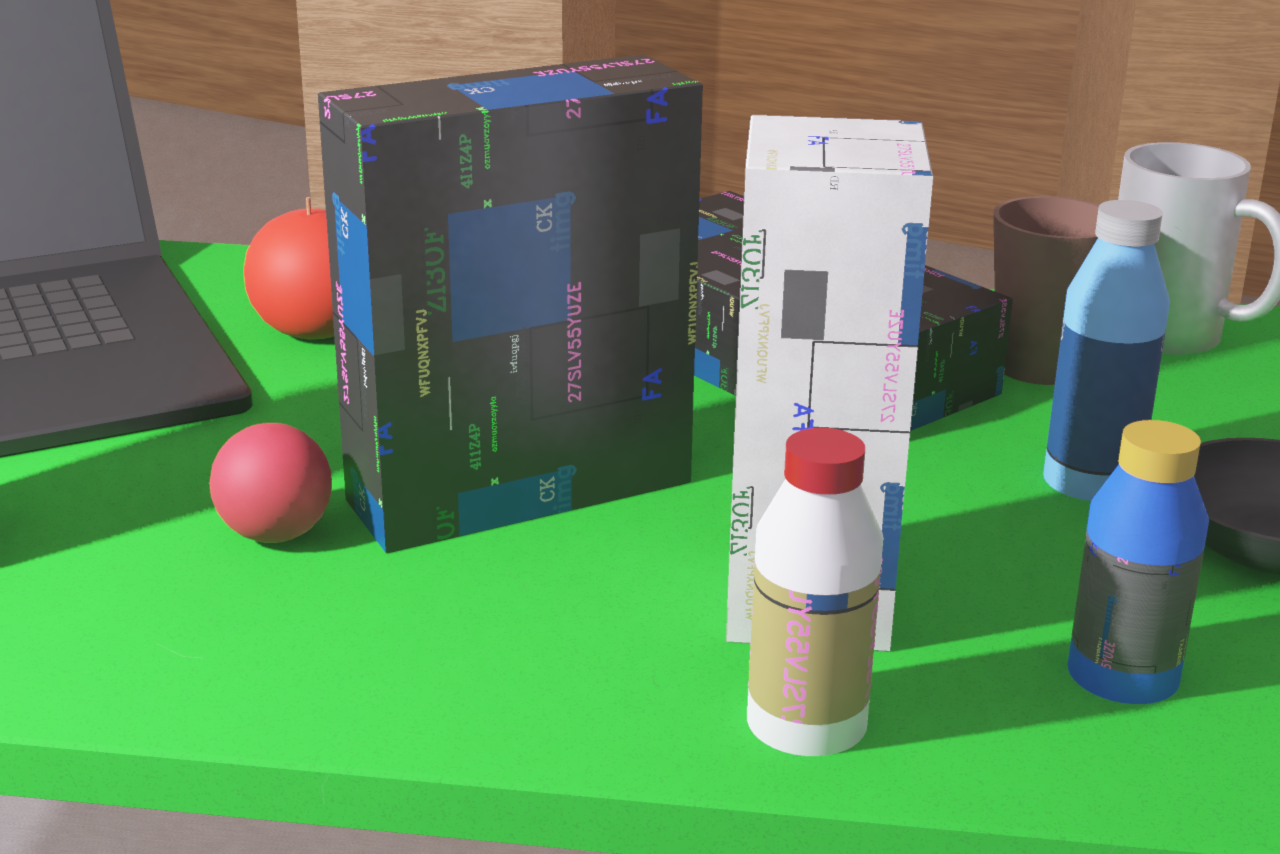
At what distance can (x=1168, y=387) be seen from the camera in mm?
1014

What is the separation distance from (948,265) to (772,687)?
9.609ft

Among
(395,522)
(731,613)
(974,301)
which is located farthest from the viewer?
(974,301)

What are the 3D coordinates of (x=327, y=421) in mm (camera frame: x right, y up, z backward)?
(-170, 3, -959)

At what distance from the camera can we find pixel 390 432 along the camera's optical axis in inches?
31.75

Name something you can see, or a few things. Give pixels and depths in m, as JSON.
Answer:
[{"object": "bottle", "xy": [1140, 568], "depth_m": 0.703}]

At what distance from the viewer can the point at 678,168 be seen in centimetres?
82.1

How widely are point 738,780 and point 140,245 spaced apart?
0.642m

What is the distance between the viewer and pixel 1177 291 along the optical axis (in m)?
1.039

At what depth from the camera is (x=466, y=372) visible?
0.812 metres

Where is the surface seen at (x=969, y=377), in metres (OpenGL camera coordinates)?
(0.182, 0.027, -0.975)

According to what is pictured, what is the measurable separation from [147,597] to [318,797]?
0.515 feet

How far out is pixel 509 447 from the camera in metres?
0.840

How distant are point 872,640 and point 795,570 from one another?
2.04 inches

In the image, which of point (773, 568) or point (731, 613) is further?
point (731, 613)

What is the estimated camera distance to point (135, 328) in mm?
1040

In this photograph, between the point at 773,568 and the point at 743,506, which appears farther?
the point at 743,506

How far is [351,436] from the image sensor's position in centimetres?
84.6
